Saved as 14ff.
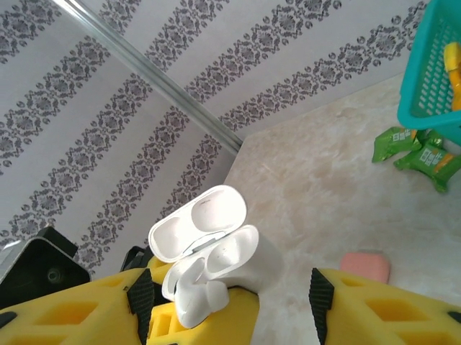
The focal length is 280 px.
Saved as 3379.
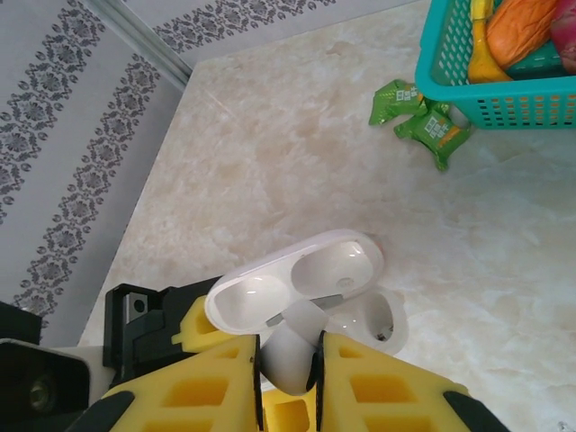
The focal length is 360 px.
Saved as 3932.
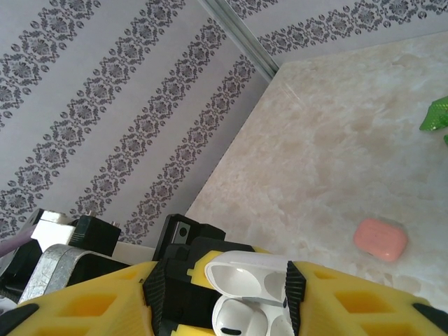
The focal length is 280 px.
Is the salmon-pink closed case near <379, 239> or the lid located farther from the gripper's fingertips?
salmon-pink closed case
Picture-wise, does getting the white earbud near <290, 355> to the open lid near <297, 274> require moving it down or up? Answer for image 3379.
up
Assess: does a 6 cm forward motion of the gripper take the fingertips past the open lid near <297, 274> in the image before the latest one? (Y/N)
Y
